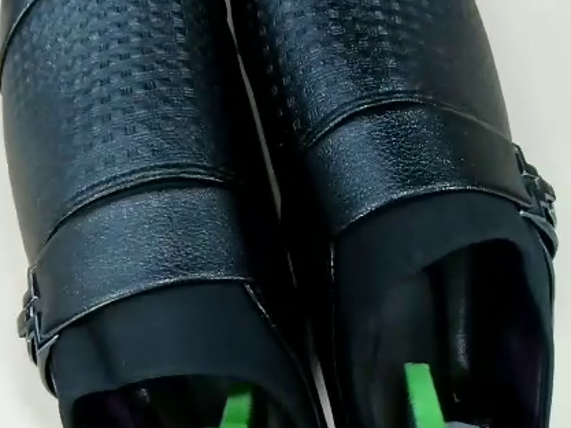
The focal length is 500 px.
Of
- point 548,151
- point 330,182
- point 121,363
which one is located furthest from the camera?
point 548,151

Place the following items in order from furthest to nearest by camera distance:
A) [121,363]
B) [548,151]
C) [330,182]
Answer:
[548,151] > [330,182] > [121,363]

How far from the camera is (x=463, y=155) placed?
0.379 feet

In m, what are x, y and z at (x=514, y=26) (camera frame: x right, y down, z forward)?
(0.095, -0.083, 0.187)

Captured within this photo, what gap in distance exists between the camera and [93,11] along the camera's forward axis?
0.121m

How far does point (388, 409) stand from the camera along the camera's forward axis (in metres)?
0.123

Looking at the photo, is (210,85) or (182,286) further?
(210,85)

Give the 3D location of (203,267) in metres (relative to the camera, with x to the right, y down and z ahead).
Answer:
(-0.018, 0.011, 0.107)

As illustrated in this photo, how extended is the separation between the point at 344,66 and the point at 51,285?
91 mm

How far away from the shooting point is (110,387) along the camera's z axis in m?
0.099

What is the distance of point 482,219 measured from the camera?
0.362 feet

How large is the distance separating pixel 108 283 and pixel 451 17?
0.115 metres

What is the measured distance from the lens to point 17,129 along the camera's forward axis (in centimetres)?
12.5

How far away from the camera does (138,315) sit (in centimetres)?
10.1

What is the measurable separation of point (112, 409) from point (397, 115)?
0.103 metres

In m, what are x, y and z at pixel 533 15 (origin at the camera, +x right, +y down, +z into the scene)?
(0.105, -0.089, 0.186)

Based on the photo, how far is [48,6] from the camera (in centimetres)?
12.4

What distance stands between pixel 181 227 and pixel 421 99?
0.218 ft

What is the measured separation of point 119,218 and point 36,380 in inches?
5.29

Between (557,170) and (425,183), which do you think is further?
(557,170)

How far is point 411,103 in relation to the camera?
120 millimetres

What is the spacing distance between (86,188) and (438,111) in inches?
3.47
